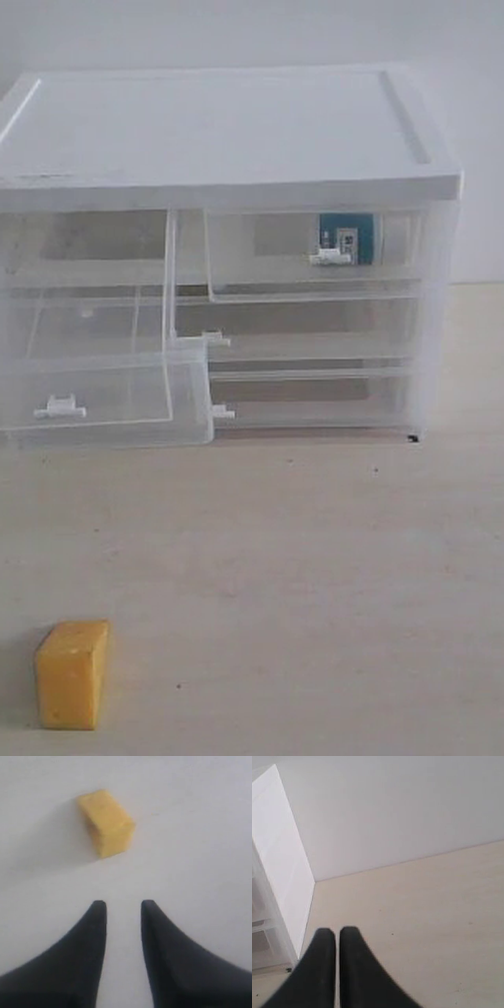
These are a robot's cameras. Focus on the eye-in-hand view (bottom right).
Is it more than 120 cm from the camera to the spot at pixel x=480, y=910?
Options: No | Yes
No

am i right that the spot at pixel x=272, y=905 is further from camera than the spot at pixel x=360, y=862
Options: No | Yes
No

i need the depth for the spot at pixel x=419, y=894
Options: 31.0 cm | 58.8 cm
58.8 cm

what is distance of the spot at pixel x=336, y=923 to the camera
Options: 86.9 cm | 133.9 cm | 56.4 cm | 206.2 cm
56.4 cm

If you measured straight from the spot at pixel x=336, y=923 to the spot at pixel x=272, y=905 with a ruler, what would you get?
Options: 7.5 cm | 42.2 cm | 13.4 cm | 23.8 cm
13.4 cm

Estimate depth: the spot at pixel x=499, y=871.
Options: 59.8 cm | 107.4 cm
59.8 cm

